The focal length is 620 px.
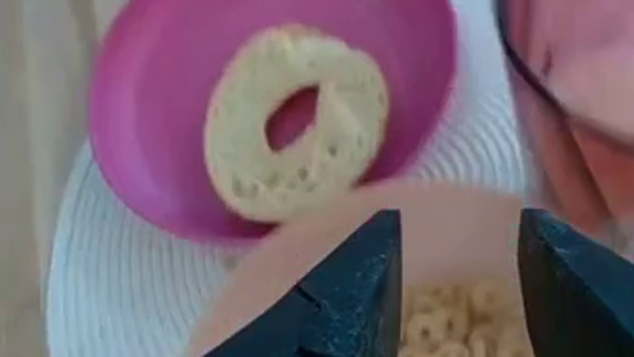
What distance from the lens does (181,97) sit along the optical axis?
348 millimetres

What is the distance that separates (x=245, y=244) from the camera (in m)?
0.28

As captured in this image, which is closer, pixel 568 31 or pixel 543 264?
pixel 543 264

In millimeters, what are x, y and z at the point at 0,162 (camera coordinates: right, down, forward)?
(-175, -10, 377)

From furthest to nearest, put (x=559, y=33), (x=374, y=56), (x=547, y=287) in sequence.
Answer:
(x=374, y=56) > (x=559, y=33) > (x=547, y=287)

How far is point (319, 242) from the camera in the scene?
24.0cm

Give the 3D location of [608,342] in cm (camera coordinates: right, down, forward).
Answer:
(3.4, 1.9, 6.8)

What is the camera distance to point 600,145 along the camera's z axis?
0.428ft

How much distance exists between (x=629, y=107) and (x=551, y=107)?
0.08m

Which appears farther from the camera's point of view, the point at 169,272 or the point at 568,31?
the point at 169,272

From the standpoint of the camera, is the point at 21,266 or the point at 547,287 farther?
the point at 21,266

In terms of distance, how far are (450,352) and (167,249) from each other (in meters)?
0.16

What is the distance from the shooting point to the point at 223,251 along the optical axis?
0.32 m

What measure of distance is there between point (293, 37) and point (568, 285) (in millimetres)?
265

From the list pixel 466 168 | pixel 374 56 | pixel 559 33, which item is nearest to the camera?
pixel 559 33

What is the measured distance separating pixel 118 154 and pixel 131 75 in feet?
0.16

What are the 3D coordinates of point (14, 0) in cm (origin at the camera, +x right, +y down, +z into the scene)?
(-19.5, -11.6, 42.8)

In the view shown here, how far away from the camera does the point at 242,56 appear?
0.33 meters

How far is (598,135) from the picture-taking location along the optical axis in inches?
4.95

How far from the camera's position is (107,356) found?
31.2 centimetres

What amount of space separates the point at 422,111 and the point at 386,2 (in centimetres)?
8.0

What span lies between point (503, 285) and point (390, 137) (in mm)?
88

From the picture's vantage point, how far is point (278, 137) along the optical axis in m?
0.31
